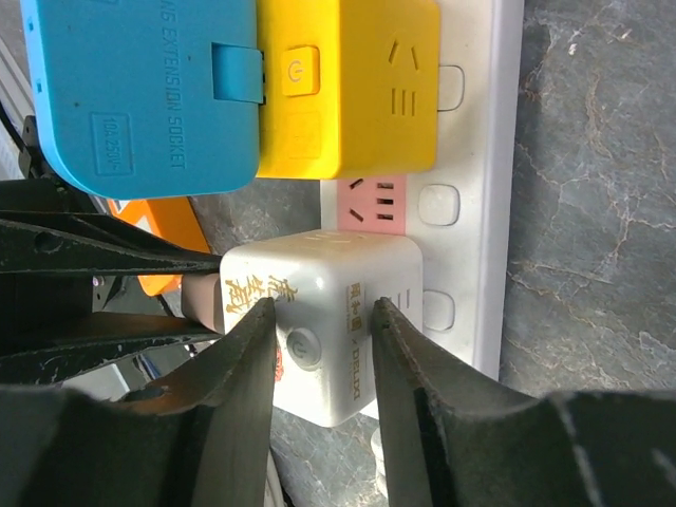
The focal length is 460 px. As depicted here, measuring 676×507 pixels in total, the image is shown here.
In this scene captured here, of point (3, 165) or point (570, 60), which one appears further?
point (3, 165)

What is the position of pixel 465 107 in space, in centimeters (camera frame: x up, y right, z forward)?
(5.1, 4.4, 15.9)

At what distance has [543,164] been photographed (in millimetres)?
175

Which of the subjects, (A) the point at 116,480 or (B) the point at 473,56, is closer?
(A) the point at 116,480

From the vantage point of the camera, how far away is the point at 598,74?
0.522ft

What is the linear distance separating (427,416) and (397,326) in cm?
4.8

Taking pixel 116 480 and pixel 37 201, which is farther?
pixel 37 201

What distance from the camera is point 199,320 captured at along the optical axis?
0.697ft

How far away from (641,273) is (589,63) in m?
0.076

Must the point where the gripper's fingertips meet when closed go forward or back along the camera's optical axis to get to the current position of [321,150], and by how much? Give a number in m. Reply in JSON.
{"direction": "back", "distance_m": 0.024}

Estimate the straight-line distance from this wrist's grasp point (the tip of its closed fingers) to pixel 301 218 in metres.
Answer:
0.113

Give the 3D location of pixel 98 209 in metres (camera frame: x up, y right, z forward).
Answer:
(0.039, -0.211, 0.398)

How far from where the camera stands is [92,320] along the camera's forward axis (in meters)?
0.217

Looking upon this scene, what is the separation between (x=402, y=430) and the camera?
0.087 metres

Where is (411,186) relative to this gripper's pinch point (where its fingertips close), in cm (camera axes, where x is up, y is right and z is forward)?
(4.3, 3.2, 2.8)

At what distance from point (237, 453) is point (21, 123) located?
1.692 ft

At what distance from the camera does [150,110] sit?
11.2cm

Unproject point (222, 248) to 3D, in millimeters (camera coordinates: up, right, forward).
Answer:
(3, -77, 303)

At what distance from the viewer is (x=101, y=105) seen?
0.105 metres

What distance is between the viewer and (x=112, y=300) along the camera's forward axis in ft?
1.389

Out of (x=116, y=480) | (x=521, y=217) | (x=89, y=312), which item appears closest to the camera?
(x=116, y=480)

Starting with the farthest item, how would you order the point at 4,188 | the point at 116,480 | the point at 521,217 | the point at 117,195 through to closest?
the point at 4,188
the point at 521,217
the point at 117,195
the point at 116,480

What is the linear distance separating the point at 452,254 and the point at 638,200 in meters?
0.065

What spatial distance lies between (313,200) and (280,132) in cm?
11.6

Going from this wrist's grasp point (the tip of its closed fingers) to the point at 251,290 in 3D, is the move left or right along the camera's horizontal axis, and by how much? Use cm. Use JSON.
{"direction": "left", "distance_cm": 2.5}

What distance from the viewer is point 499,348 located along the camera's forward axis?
184 millimetres

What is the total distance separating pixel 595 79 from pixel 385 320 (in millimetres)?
117
